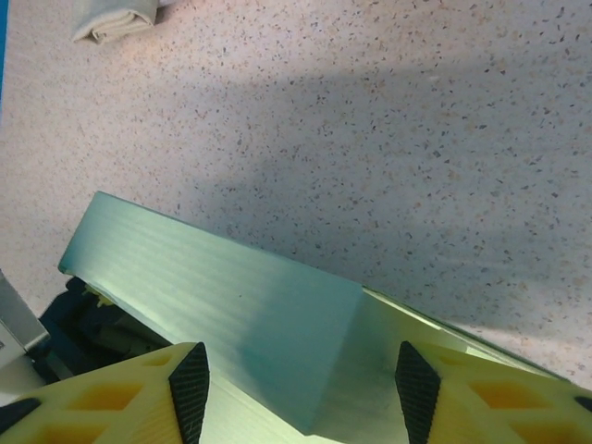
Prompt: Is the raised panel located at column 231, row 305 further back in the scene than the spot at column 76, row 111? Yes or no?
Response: No.

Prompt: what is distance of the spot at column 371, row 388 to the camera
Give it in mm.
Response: About 95 mm.

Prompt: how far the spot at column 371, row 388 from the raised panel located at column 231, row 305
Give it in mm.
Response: About 45 mm.

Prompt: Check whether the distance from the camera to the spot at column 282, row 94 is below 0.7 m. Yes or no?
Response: Yes.

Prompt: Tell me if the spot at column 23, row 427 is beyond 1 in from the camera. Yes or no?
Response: Yes.

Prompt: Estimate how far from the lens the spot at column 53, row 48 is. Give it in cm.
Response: About 45.3 cm.

